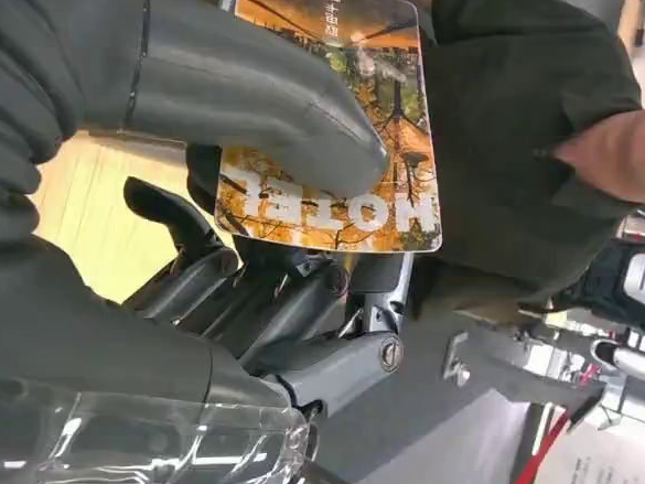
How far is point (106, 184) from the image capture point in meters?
0.41

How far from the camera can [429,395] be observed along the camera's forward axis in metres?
3.35

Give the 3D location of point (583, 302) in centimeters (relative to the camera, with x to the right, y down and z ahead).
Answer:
(102.5, 23.9, 178.1)

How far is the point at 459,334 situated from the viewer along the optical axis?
3561mm

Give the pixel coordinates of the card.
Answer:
[406,115]

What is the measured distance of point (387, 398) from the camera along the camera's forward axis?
2805 millimetres

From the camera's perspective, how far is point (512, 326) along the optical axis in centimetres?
196.5

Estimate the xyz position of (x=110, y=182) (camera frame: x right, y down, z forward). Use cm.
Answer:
(-17.5, -5.0, 41.4)

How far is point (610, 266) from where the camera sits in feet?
5.60

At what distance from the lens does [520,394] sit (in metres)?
3.19

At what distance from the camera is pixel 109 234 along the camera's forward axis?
0.42 m
